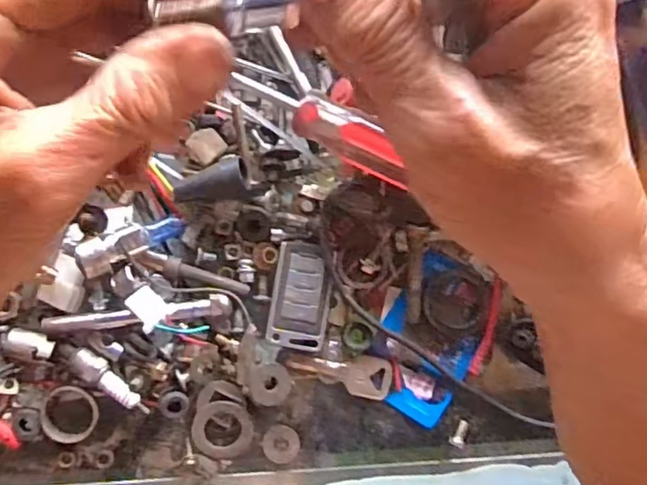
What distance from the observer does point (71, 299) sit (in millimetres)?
314

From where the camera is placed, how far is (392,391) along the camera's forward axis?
34.3 centimetres

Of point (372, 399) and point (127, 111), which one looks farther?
point (372, 399)

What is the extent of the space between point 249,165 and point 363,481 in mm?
191

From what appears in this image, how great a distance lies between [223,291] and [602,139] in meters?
0.220

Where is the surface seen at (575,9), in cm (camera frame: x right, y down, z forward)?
(5.5, -5.2, 14.4)

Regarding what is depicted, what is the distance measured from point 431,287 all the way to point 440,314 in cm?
1.6

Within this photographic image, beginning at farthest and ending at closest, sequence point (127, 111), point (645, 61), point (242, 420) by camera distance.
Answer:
point (242, 420)
point (645, 61)
point (127, 111)

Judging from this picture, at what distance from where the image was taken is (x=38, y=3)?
0.478 feet

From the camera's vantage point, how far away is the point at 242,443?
0.334 m

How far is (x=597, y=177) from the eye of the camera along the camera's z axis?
153 mm

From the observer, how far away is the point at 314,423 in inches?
13.40

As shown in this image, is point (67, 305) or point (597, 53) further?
point (67, 305)

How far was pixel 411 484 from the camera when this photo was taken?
0.353 metres

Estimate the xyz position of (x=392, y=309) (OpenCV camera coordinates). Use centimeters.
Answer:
(3.7, 3.8, 34.9)

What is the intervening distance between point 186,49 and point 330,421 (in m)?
0.245

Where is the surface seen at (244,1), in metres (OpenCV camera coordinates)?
(-0.021, -0.061, 0.154)

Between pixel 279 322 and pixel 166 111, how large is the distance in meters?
0.195

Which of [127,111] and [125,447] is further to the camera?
[125,447]

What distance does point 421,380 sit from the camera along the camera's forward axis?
0.347 metres

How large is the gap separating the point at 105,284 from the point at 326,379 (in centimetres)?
13.2

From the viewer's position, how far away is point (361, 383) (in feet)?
1.113

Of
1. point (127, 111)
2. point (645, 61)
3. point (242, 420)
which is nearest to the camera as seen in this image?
point (127, 111)
